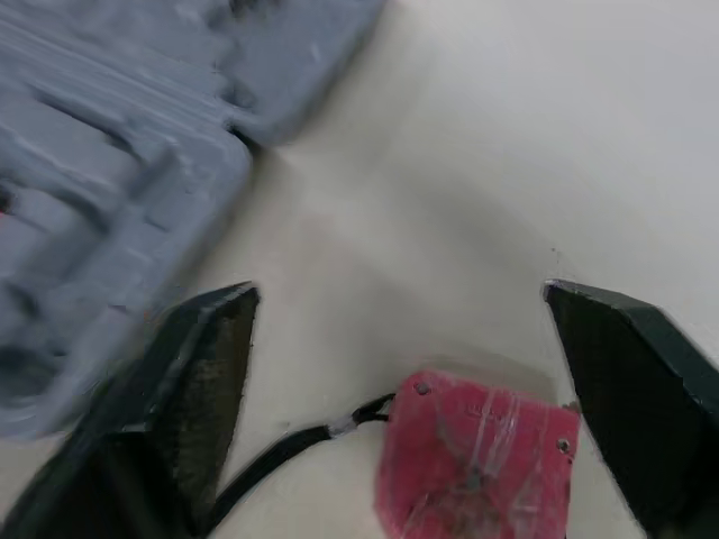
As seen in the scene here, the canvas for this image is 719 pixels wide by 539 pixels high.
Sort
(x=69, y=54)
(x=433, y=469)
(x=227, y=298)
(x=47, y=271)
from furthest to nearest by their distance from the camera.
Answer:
(x=69, y=54), (x=47, y=271), (x=433, y=469), (x=227, y=298)

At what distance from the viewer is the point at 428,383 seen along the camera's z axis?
0.133 metres

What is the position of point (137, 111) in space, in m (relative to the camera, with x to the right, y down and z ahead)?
(-0.088, -0.063, 0.175)

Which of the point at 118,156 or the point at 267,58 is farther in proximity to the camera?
the point at 267,58

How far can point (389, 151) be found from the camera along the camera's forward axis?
0.199m

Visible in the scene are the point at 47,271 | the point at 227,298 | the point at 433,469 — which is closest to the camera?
the point at 227,298

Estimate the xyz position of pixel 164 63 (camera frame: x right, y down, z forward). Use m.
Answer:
(-0.084, -0.089, 0.190)

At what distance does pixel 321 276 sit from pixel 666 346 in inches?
4.71

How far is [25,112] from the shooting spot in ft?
0.569

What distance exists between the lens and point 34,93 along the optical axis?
17.9 cm

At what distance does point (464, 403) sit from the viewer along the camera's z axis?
0.129 metres

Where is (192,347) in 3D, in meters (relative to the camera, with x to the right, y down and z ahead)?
(-0.024, 0.011, 0.065)

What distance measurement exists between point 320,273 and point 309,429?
2.23 inches

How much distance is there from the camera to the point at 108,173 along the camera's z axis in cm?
16.6

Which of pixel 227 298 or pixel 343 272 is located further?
pixel 343 272

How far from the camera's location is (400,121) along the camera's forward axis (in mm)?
208

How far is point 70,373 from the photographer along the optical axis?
0.441 feet

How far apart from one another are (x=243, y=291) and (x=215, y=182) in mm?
88

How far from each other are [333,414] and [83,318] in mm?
87

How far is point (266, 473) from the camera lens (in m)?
0.137

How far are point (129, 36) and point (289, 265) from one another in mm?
136

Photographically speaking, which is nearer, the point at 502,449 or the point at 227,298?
the point at 227,298

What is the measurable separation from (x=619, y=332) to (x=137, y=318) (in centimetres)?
13.4
